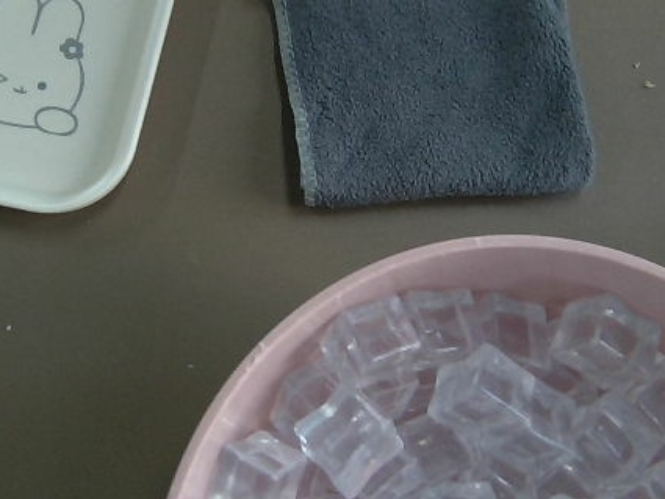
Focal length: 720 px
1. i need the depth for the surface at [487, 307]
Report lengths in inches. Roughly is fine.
around 9 inches
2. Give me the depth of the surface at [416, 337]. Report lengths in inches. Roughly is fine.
around 9 inches
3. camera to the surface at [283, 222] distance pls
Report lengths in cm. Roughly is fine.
around 30 centimetres
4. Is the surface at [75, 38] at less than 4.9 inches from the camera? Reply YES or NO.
NO
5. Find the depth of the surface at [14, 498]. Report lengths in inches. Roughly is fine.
around 11 inches
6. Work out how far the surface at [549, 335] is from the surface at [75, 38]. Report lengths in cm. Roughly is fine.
around 23 centimetres
